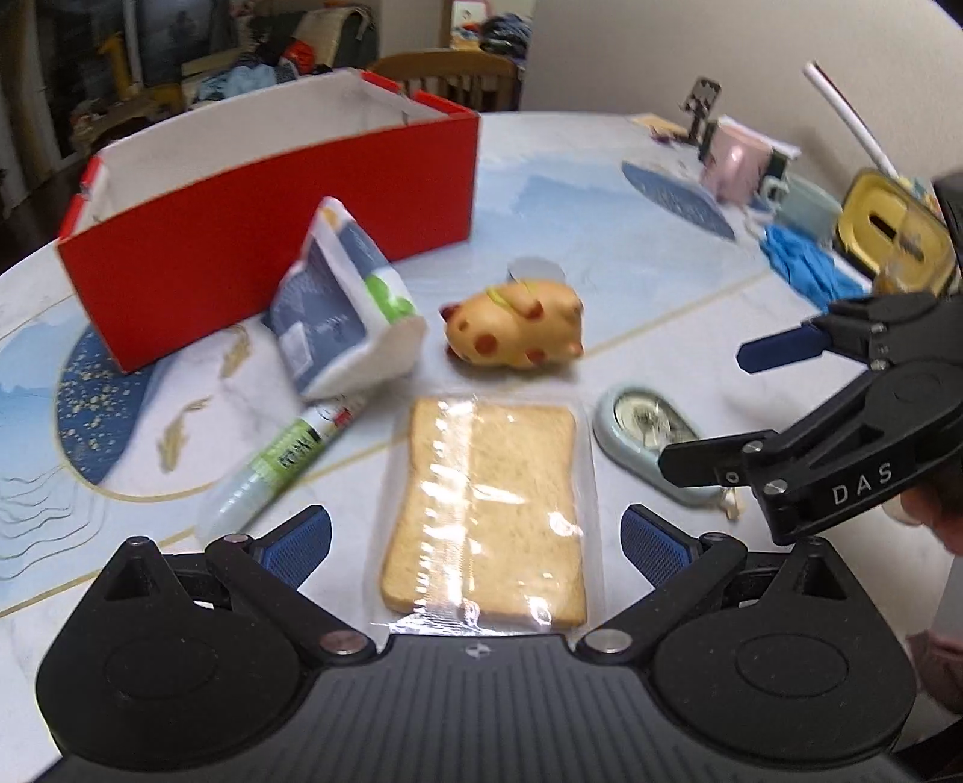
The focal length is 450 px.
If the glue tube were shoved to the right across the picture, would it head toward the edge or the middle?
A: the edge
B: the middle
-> B: the middle
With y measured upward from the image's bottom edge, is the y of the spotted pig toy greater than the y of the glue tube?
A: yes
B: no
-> A: yes
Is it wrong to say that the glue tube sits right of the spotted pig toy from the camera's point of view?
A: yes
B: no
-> A: yes
